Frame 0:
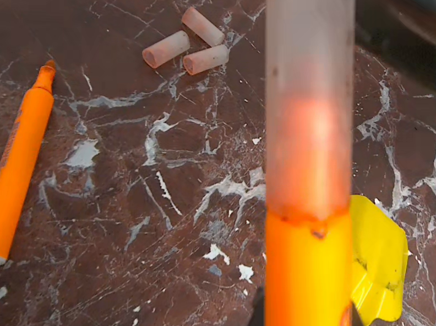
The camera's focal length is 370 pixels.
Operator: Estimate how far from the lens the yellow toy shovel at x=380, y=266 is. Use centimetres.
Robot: approx. 25.3 centimeters
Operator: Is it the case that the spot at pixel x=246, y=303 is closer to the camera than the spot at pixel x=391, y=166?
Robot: yes
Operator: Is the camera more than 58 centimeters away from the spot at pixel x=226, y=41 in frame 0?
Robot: no
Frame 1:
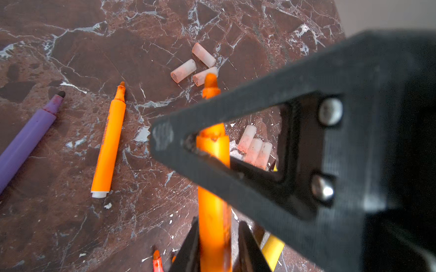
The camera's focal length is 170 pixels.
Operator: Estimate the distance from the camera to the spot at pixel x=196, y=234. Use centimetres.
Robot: approx. 8.2 centimeters
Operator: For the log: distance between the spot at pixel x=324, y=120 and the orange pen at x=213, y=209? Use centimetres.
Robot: approx. 5.3 centimeters
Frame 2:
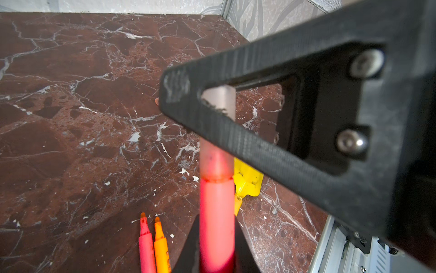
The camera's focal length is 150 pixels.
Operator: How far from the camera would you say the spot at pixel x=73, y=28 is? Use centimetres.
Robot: approx. 34.9 centimeters
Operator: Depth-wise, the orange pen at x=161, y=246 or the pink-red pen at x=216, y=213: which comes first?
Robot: the pink-red pen
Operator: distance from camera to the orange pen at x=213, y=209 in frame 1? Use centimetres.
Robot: approx. 7.3 centimeters
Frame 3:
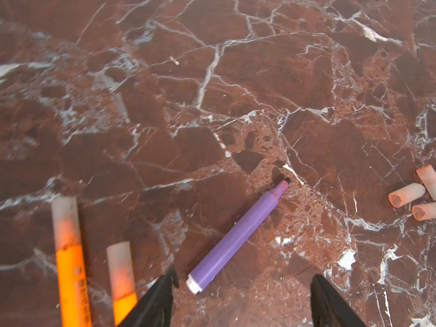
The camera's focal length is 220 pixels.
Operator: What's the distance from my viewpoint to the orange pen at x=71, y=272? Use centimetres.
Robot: approx. 17.0 centimeters
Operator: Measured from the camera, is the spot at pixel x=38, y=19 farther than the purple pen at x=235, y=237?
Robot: yes
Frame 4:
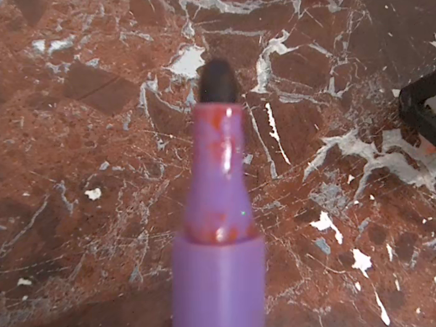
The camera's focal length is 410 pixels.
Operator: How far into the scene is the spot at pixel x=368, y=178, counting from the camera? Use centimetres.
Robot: approx. 21.3 centimeters
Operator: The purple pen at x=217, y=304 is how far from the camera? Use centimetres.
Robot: approx. 6.1 centimeters
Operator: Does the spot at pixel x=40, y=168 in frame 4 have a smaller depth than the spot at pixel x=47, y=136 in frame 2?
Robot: yes
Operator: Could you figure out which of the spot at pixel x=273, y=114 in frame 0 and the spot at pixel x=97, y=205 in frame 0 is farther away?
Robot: the spot at pixel x=97, y=205 in frame 0
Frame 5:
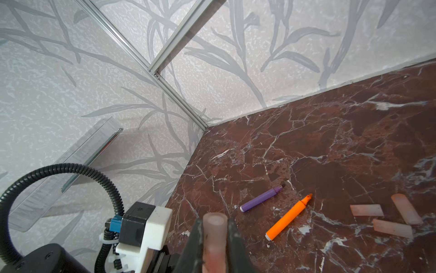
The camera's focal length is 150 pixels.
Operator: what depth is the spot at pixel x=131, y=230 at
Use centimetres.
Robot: approx. 14.9 centimeters
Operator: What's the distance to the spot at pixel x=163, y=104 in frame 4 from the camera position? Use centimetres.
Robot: approx. 20.1 centimeters
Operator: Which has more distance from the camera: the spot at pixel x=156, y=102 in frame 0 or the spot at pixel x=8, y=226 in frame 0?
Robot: the spot at pixel x=156, y=102 in frame 0
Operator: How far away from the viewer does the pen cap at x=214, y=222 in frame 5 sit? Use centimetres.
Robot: approx. 8.5 centimeters
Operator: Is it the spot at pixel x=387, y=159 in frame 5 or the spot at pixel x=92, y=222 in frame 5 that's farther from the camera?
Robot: the spot at pixel x=92, y=222 in frame 5
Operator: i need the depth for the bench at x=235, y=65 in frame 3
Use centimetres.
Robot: approx. 25.2 centimeters
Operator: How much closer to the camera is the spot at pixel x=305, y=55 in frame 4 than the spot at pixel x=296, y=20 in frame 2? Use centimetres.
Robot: 33.2 centimeters
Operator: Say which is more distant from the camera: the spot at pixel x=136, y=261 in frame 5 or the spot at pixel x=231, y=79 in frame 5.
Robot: the spot at pixel x=231, y=79 in frame 5
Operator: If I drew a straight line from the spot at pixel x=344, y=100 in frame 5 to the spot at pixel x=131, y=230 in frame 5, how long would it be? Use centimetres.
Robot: approx. 51.2 centimeters
